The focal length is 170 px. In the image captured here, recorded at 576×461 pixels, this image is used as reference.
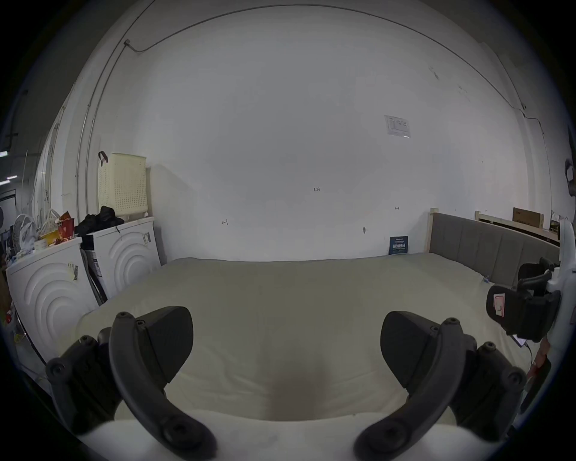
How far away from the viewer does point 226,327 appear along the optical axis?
1.616 feet

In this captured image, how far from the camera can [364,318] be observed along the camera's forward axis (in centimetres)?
50.7

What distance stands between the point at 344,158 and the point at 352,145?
0.116 meters

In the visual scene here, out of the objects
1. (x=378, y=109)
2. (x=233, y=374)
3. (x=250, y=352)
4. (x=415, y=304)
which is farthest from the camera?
(x=378, y=109)

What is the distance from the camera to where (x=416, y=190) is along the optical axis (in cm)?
105.3

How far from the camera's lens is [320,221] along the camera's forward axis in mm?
1127

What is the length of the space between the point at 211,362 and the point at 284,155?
3.684 ft

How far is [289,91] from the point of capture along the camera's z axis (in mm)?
938

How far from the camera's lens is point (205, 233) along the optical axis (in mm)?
1171

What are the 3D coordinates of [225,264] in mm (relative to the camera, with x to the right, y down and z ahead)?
(-427, 223, 1086)

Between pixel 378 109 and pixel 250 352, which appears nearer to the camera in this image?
pixel 250 352

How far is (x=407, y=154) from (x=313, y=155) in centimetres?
75.2

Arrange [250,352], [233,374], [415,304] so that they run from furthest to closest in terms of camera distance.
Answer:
[415,304] → [250,352] → [233,374]

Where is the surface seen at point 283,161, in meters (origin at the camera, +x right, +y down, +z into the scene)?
(-0.034, -0.458, 1.053)

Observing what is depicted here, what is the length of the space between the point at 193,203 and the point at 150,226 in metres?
0.396

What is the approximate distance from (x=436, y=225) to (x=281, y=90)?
4.934ft

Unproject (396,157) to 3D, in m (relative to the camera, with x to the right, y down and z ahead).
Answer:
(0.796, -0.545, 1.013)

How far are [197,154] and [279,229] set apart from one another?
825 mm

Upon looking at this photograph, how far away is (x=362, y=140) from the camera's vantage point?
39.46 inches

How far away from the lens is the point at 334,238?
3.766ft

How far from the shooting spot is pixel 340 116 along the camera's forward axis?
0.971 m

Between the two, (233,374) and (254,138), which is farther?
(254,138)
